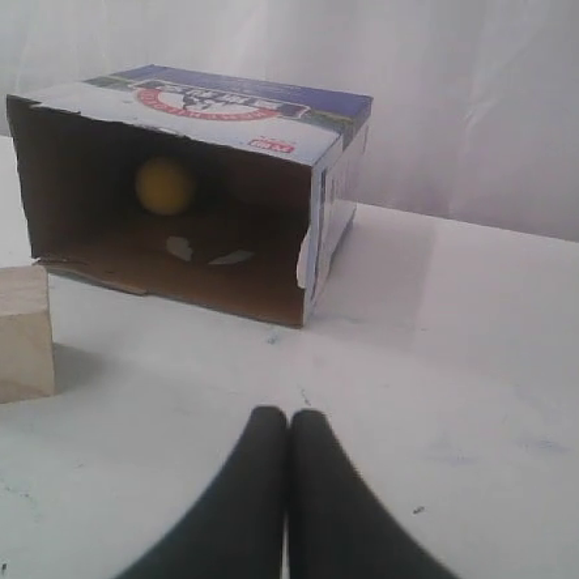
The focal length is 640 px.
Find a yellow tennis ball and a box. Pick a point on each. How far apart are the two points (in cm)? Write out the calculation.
Yellow tennis ball: at (164, 182), depth: about 62.8 cm
Box: at (271, 150), depth: about 44.2 cm
Difference across the image: about 11.0 cm
Depth difference = 62.8 - 44.2 = 18.6 cm
Straight-line distance = sqrt(difference across the image^2 + depth difference^2) = sqrt(11.0^2 + 18.6^2) = 21.6 cm
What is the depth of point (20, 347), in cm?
37.8
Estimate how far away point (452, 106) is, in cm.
71.6
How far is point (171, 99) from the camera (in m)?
0.54
